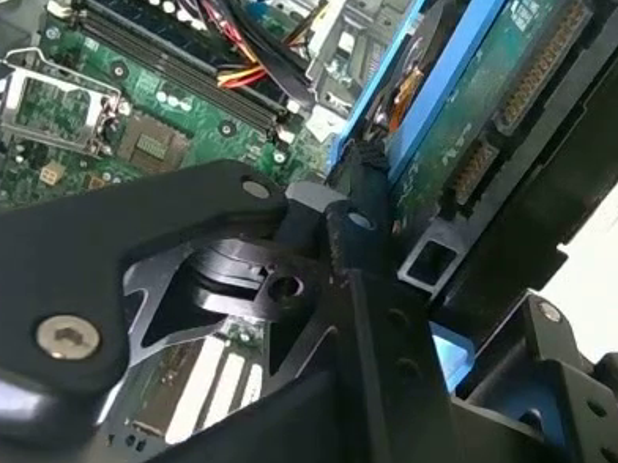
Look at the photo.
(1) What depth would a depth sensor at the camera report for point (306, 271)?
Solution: 11.1 centimetres.
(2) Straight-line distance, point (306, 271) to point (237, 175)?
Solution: 2.1 centimetres.
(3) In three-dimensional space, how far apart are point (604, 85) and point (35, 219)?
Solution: 8.8 centimetres.
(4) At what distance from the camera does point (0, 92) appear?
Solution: 39.8 centimetres.
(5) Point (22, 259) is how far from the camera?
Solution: 7.6 centimetres.
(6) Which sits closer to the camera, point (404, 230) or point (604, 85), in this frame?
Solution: Point (604, 85).
